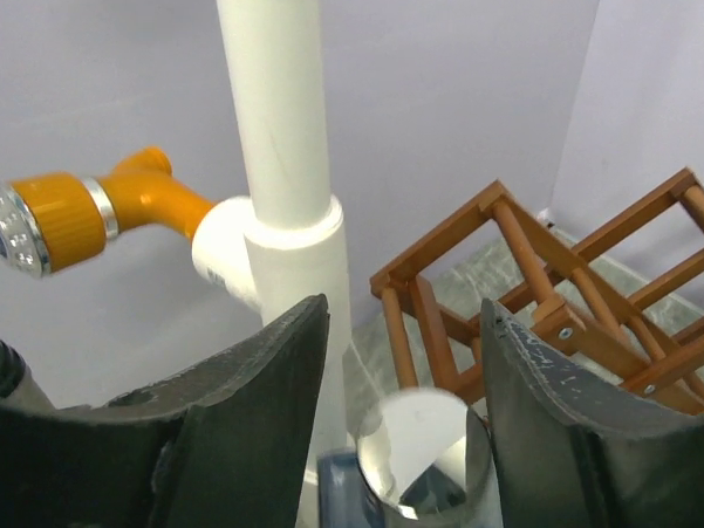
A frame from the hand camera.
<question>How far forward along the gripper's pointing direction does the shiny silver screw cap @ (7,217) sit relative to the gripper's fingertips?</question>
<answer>around 0.041 m</answer>
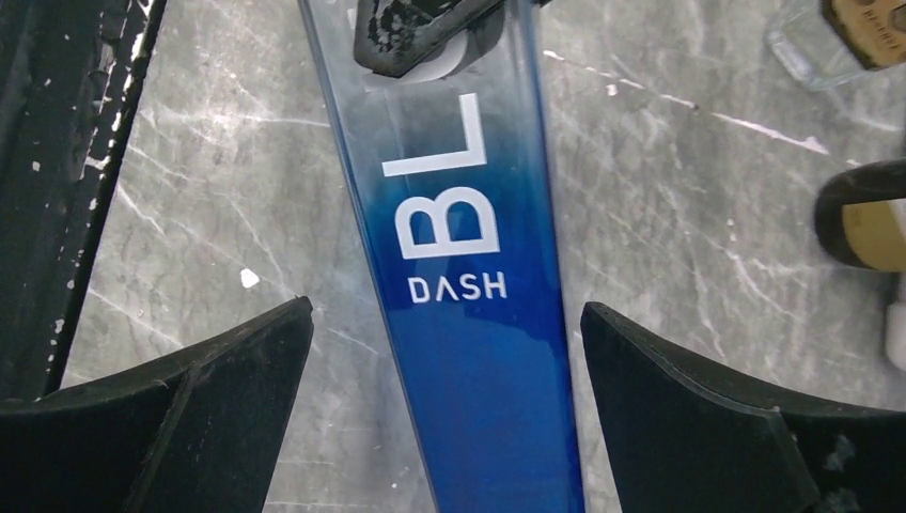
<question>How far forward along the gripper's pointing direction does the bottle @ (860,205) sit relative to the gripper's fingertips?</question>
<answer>around 0.134 m</answer>
